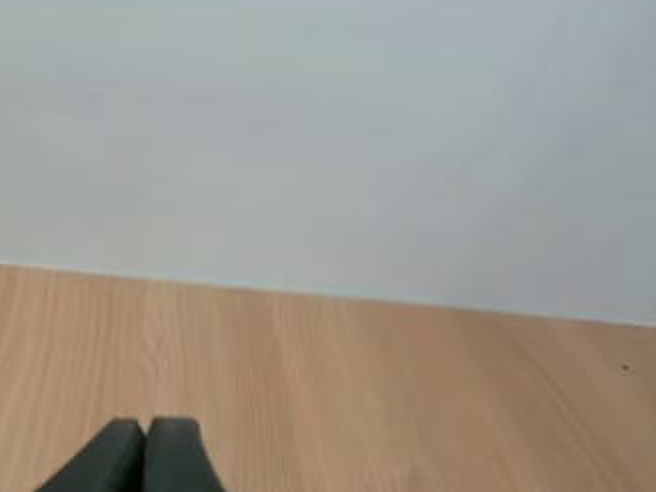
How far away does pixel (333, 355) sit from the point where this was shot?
Around 47.8 cm.
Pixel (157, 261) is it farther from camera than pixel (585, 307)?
Nope.
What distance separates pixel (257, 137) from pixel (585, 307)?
~27.5 cm
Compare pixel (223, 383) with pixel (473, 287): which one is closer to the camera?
Closer: pixel (223, 383)
